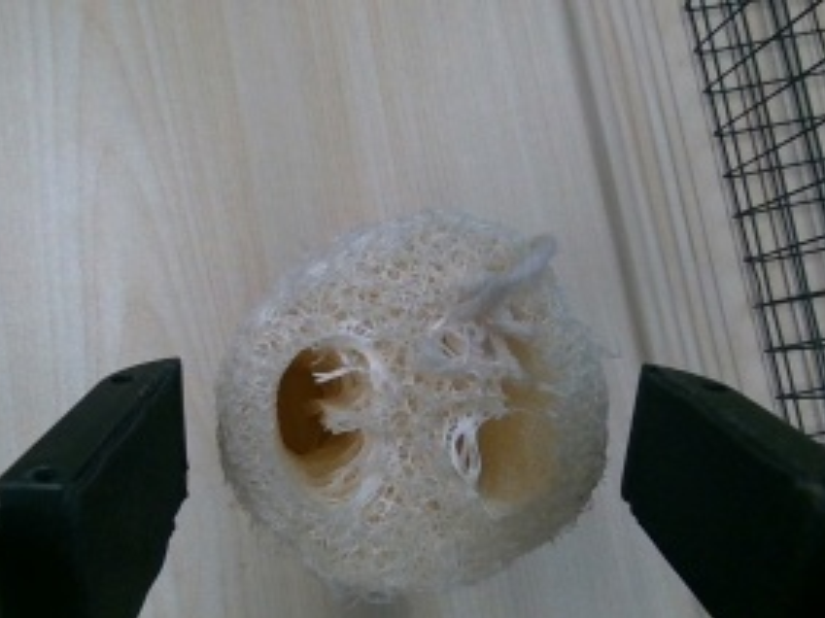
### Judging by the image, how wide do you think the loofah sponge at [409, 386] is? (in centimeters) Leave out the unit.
6.1

